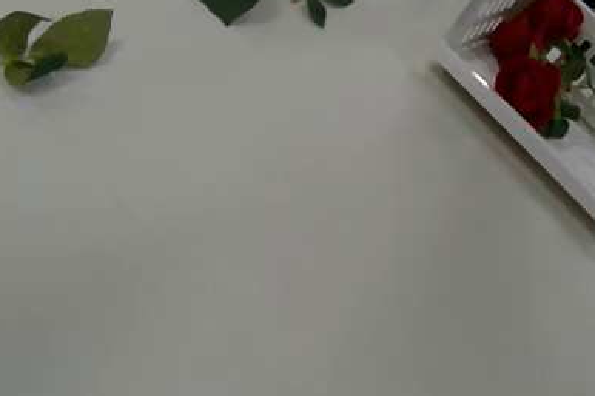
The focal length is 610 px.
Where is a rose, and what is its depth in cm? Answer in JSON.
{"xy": [532, 88], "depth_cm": 73.6}
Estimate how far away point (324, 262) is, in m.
0.49
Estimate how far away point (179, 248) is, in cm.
43.0
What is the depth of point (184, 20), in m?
0.58
